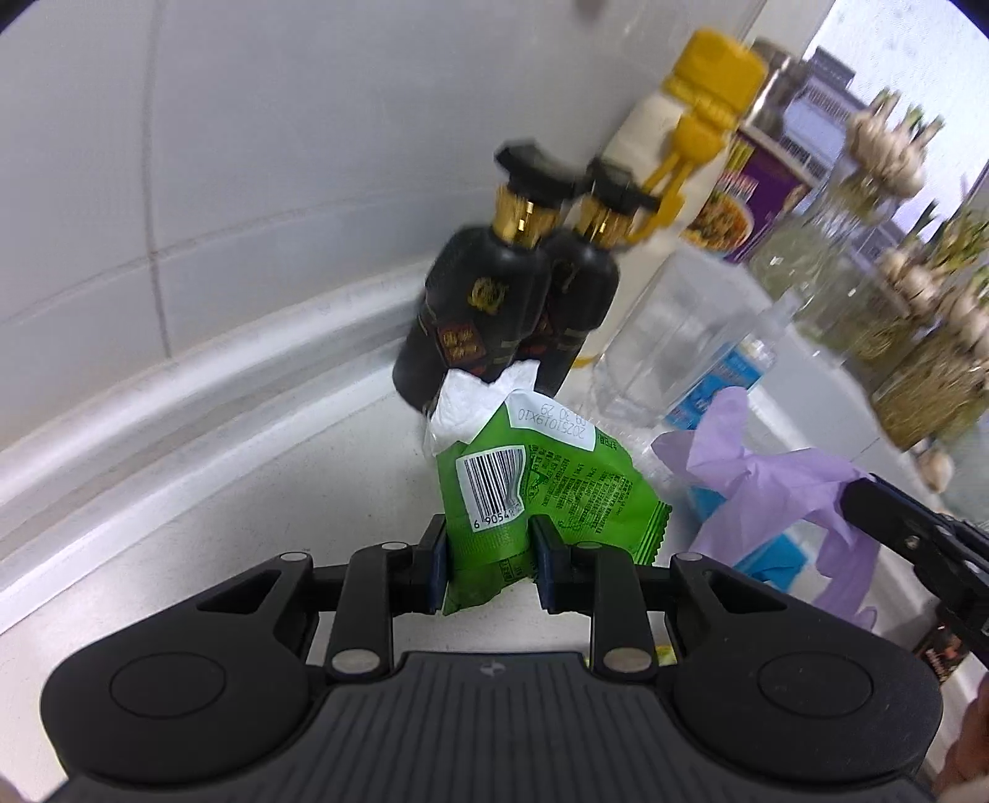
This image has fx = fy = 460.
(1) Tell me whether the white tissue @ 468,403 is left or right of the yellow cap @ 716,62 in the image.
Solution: left
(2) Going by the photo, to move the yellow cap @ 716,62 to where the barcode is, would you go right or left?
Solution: left
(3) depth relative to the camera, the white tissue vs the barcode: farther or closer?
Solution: farther
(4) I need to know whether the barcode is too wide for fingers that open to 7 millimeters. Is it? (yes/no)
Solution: yes
